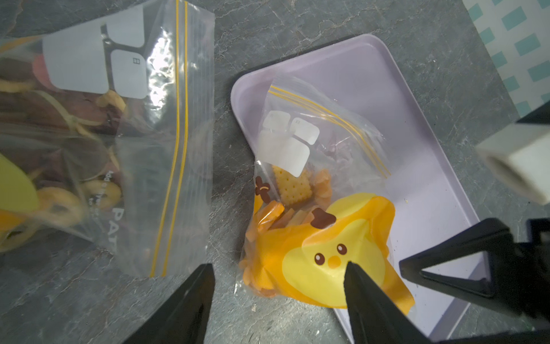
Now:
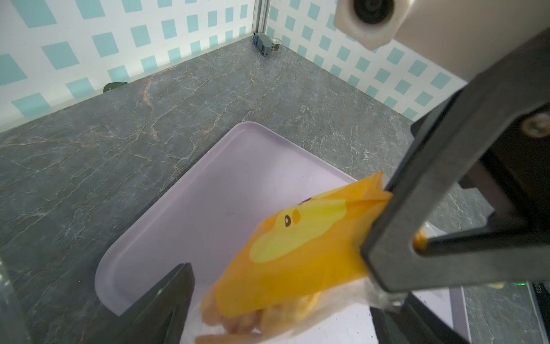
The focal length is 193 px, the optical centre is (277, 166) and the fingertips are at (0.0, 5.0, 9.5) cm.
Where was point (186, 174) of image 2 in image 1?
[306, 55]
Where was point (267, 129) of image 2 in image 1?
[391, 56]
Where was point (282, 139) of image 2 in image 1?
[398, 74]
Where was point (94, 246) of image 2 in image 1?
[229, 68]
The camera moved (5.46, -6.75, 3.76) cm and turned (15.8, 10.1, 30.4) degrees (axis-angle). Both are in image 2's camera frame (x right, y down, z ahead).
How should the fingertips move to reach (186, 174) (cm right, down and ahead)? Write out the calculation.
Match in image 1: (306, 55)
Lens distortion: small, but non-square pixels can throw off triangulation
Depth ≈ 24.4 cm
Right of the camera = (x - centre x) * depth / focal length = (186 - 277) * 24.4 / 193 = -11.5 cm
Down from the camera = (y - centre y) * depth / focal length = (174 - 166) * 24.4 / 193 = 1.0 cm
Offset = (right, down, depth) - fingertips = (-11.5, 1.0, 24.4) - (0.0, 5.0, 9.5) = (-11.5, -4.0, 14.9) cm
Between the fingers? no
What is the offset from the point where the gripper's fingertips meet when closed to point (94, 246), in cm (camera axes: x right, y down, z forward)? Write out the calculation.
Match in image 1: (229, 68)
Lens distortion: small, but non-square pixels can throw off triangulation
Depth ≈ 19.0 cm
Right of the camera ≈ -18.2 cm
Down from the camera ≈ 7.4 cm
Offset = (right, down, depth) - fingertips = (-18.2, 7.4, 19.0) - (0.0, 5.0, 9.5) = (-18.2, 2.4, 9.5) cm
Between the fingers? no
